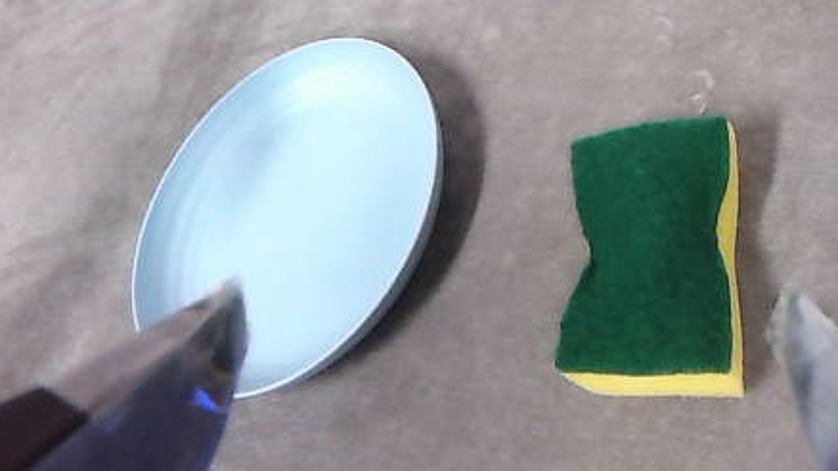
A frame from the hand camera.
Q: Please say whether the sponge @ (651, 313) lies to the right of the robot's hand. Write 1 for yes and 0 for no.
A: 1
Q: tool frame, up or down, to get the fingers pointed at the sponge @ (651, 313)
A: down
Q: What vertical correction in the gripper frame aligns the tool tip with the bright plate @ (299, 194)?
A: 12.6 cm down
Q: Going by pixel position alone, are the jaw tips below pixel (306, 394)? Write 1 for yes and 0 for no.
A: 0
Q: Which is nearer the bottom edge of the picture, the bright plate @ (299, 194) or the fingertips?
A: the fingertips
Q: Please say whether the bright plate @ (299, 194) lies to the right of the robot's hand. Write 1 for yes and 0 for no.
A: 0
